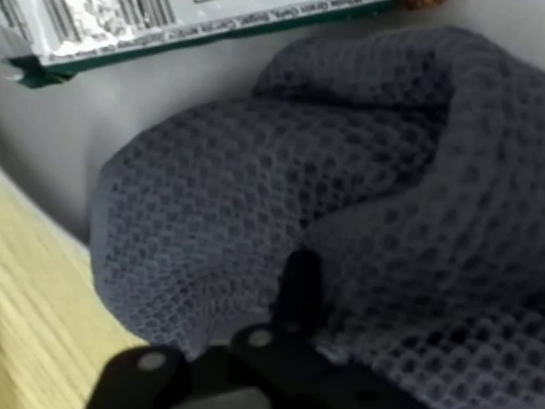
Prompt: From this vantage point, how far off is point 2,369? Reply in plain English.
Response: 26.2 centimetres from the camera.

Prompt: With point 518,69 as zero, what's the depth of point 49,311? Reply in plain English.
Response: Point 49,311 is 12.5 centimetres farther back.

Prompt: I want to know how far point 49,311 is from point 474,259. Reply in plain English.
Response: My estimate is 18.1 centimetres.

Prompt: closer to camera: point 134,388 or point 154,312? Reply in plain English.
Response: I'd say point 134,388.

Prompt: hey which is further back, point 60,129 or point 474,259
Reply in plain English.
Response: Point 60,129 sits farther back.

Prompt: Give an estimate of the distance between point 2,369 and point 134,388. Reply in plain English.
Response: ~18.4 centimetres

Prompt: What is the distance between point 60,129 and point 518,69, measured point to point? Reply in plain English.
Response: Approximately 14.3 centimetres.

